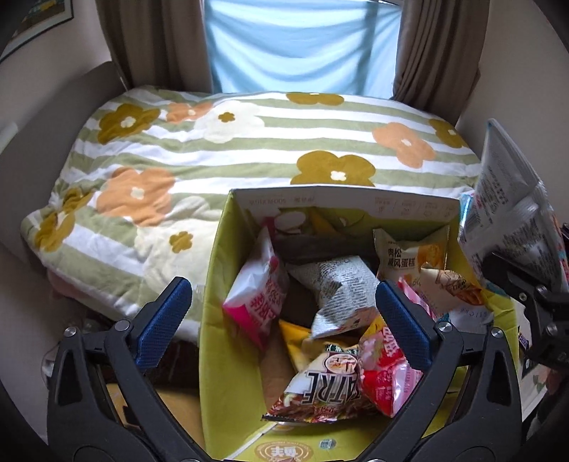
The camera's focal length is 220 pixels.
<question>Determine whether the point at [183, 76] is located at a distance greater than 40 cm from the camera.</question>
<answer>yes</answer>
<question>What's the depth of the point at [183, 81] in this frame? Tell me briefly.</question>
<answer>92.1 cm, roughly.</answer>
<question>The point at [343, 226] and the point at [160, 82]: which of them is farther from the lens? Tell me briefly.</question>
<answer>Probably the point at [160, 82].</answer>
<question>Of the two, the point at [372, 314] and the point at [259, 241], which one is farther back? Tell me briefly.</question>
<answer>the point at [259, 241]</answer>
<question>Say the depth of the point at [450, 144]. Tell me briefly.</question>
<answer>Somewhere near 76.1 cm.</answer>
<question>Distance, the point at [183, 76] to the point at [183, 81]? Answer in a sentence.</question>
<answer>The distance is about 2.8 cm.</answer>
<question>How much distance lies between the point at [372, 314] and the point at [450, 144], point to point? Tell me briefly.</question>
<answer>Roughly 100.9 cm in a straight line.</answer>
